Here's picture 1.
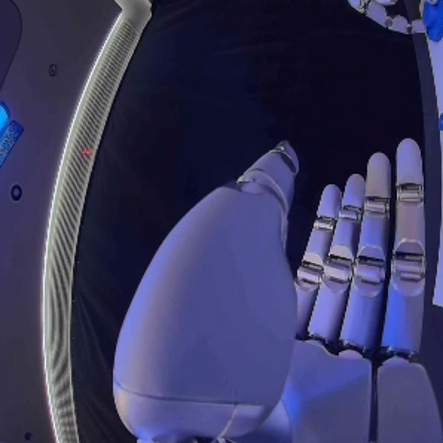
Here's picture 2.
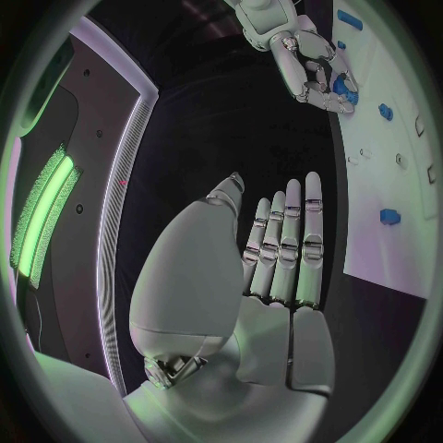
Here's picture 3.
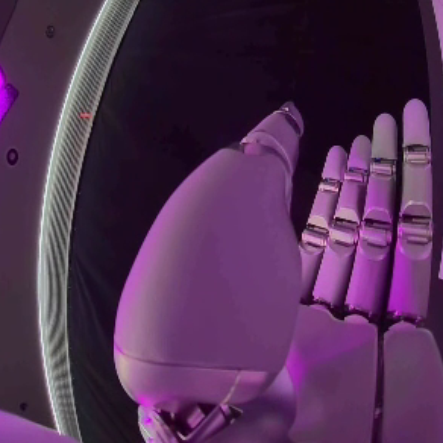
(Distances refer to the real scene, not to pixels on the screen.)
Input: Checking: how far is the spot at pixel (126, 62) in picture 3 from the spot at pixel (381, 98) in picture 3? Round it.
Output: 127 centimetres
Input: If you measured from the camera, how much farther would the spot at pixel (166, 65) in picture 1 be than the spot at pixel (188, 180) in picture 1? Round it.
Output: By about 21 centimetres.
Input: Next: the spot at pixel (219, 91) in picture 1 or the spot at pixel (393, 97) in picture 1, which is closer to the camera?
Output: The spot at pixel (393, 97) in picture 1, it seems.
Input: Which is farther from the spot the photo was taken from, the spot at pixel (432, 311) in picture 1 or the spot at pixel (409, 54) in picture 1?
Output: The spot at pixel (409, 54) in picture 1 is further.
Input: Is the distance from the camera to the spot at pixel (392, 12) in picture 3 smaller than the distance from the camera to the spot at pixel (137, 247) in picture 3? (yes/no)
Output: Yes
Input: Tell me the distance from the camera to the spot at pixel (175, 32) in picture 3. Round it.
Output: Around 83 centimetres.
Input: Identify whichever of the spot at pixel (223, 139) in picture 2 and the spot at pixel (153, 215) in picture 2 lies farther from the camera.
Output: The spot at pixel (153, 215) in picture 2 is the farther one.
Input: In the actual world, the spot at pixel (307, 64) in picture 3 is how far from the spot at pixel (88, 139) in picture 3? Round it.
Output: ~127 centimetres
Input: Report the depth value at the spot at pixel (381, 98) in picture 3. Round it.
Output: Roughly 42 centimetres.
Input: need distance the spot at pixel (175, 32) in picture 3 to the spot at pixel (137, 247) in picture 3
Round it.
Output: About 81 centimetres, straight-line.
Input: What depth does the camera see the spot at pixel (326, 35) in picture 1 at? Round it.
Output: Roughly 58 centimetres from the viewpoint.
